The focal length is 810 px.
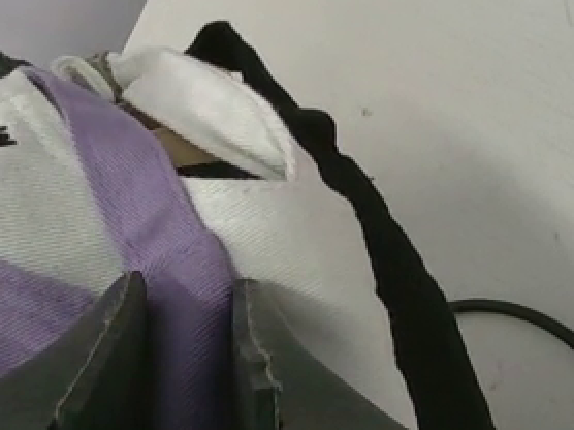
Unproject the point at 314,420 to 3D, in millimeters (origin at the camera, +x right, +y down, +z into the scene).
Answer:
(3, 21, 84)

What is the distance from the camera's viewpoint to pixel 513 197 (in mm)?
327

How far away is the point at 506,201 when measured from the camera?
0.33 m

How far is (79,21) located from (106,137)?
501 mm

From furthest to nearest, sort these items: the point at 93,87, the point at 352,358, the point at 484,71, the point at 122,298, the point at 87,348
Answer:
the point at 484,71
the point at 93,87
the point at 352,358
the point at 122,298
the point at 87,348

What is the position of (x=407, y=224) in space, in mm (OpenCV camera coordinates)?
(52, 4, 361)

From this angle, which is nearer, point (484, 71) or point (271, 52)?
point (484, 71)

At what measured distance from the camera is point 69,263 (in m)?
0.14

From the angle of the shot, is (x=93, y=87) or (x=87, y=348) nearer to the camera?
(x=87, y=348)

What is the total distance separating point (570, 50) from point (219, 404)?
243 mm

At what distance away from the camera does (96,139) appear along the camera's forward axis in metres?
0.16

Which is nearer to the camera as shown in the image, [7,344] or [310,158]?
[7,344]

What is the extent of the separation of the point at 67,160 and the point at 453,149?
0.23 meters

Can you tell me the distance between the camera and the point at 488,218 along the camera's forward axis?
1.089ft

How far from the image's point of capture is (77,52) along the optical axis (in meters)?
0.64

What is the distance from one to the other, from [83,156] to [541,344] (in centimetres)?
20.7

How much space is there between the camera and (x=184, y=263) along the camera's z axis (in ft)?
0.47

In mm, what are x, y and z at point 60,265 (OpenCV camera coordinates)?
(-41, 9, 142)

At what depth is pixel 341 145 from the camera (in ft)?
1.33

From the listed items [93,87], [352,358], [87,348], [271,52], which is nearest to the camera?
[87,348]

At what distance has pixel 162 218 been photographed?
14.9 centimetres

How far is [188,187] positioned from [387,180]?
232 mm
